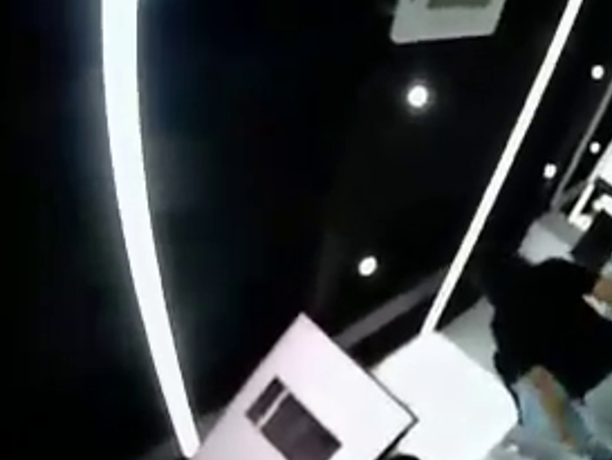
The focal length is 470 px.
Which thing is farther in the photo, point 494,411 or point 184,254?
point 494,411

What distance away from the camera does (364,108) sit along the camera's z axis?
109.67 inches

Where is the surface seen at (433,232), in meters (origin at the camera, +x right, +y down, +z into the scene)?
(1.187, 0.010, 4.326)

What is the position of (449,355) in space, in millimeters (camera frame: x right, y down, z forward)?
(1794, 1570, 5625)

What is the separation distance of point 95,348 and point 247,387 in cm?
200.1

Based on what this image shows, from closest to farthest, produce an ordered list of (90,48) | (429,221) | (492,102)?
1. (90,48)
2. (492,102)
3. (429,221)

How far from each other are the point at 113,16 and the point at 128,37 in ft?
0.320

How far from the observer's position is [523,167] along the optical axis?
4950 mm

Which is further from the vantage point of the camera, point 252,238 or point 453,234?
point 453,234

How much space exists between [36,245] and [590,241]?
13.381ft

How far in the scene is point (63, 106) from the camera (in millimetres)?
1787

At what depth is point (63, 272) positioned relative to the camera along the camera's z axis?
7.393ft

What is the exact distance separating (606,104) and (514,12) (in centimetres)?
302.4

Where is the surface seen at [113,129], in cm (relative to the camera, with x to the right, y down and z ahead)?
(-70.3, -37.9, 160.3)

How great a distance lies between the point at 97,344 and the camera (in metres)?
2.666

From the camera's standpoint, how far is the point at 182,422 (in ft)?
10.124

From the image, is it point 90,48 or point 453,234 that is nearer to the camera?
point 90,48

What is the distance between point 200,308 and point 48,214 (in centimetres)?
124.2

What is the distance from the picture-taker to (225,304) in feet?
10.197

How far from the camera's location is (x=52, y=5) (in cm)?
149.4

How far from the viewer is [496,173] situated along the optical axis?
4.259 metres

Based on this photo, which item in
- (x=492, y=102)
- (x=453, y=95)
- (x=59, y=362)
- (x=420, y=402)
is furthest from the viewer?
(x=420, y=402)

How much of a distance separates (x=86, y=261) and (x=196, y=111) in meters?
0.962
